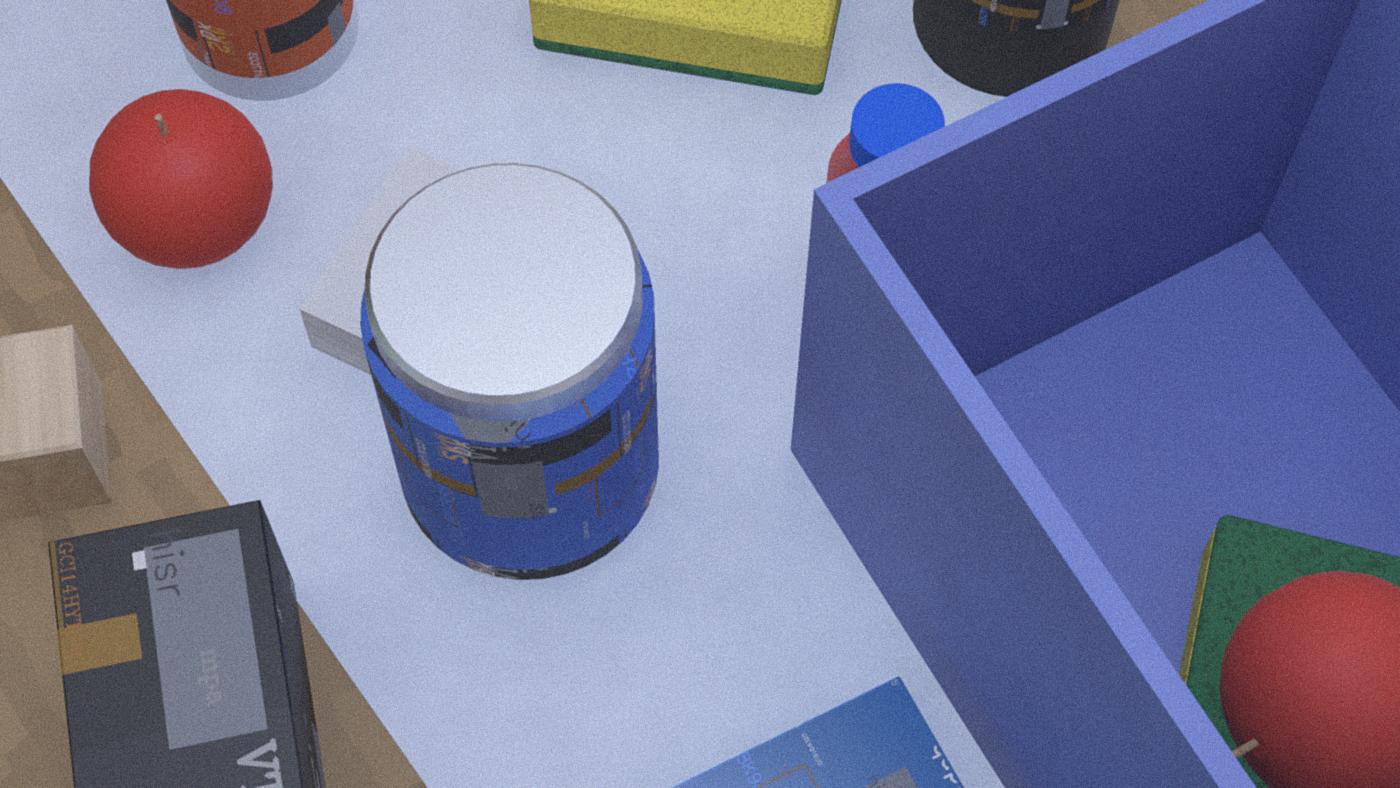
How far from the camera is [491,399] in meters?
0.66

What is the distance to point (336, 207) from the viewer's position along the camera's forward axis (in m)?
0.84

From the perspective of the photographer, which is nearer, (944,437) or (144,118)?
(944,437)

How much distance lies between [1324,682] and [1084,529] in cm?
14.1

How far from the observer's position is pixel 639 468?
74.2cm

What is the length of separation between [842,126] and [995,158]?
193 mm

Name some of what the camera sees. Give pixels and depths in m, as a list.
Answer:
- jar (515, 368): 0.661 m

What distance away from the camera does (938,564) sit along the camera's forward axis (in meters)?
0.70

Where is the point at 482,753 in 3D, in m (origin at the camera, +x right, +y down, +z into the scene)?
(-0.071, 0.117, 0.746)

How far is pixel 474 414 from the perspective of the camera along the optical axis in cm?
66.5

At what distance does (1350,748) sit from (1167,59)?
0.20m

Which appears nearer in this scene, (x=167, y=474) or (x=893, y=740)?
(x=893, y=740)

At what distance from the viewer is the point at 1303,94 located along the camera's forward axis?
748 millimetres

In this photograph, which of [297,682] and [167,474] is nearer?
[297,682]

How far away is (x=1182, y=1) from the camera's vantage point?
34.80 inches

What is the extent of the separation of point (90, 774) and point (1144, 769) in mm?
302

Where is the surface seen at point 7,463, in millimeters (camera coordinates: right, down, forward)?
(-225, 23, 747)

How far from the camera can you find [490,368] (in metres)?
0.66
